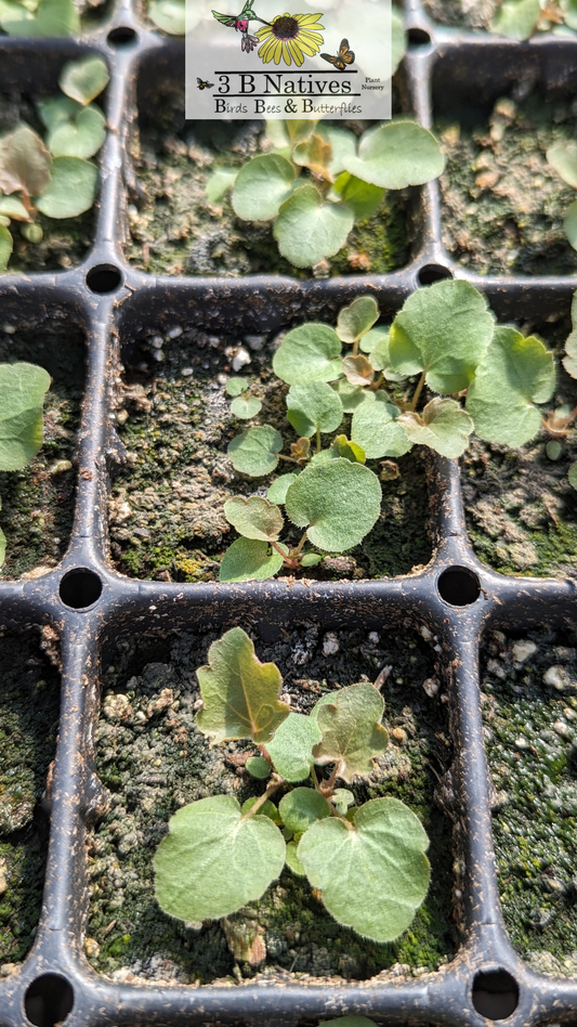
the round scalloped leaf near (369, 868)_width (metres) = 0.016
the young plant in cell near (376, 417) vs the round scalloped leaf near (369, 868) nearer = round scalloped leaf
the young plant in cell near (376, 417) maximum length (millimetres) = 54
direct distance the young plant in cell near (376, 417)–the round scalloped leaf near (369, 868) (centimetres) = 6.0
